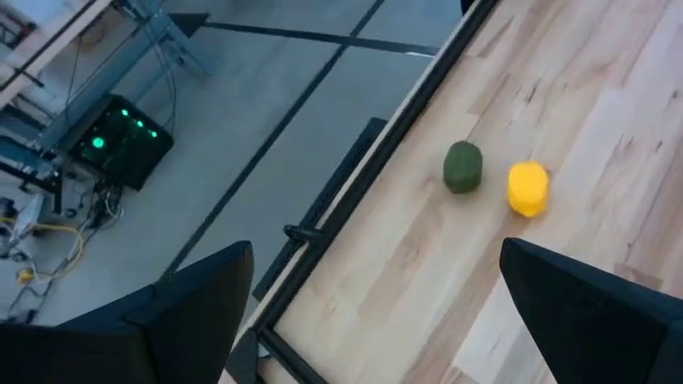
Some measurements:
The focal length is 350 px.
Along the approach axis only, how far from the fingertips to the yellow toy lemon @ <527, 177>? (in centimeters) Use a full sentence. The forward distance from the fingertips along the tool axis to the yellow toy lemon @ <527, 177> is 29.2 cm.
Should the jaws be shifted right to match up with the yellow toy lemon @ <527, 177>? Write 1 for yes and 0 for no. 1
